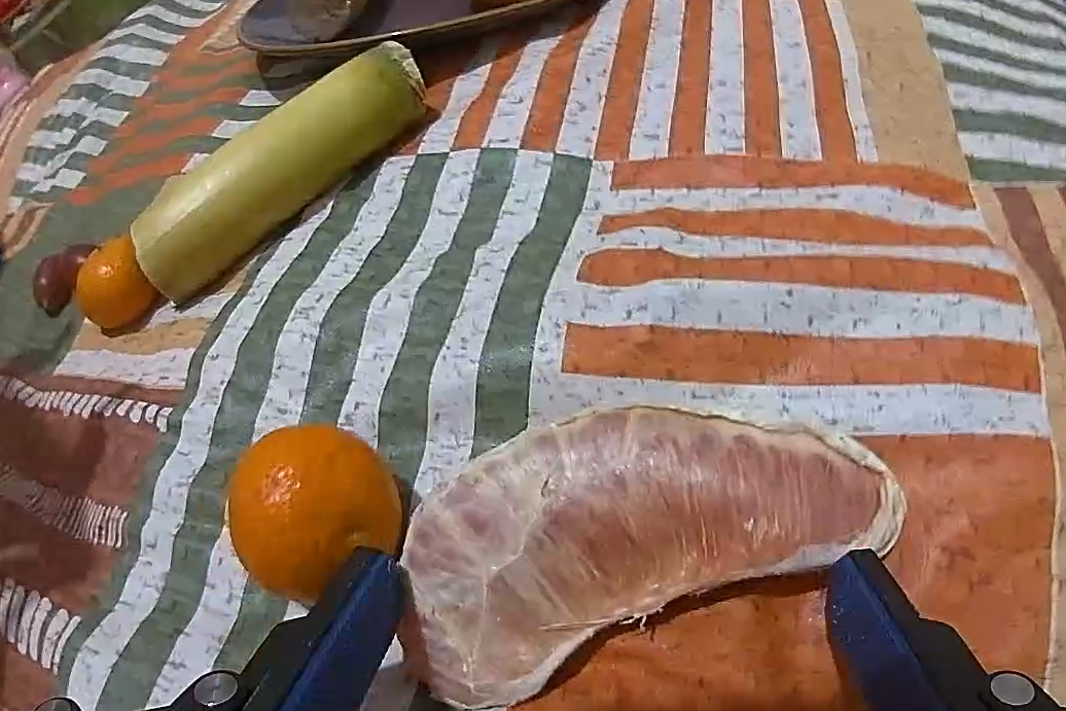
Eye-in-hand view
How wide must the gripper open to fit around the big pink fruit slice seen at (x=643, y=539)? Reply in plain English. The big pink fruit slice seen at (x=643, y=539) measures 4.0 centimetres across.
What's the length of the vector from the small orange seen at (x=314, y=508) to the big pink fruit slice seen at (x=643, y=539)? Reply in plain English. The Euclidean distance from the small orange seen at (x=314, y=508) to the big pink fruit slice seen at (x=643, y=539) measures 6.2 centimetres.
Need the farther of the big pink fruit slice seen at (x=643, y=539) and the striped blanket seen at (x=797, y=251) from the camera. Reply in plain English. Measured from the camera, the farther of the big pink fruit slice seen at (x=643, y=539) and the striped blanket seen at (x=797, y=251) is the striped blanket.
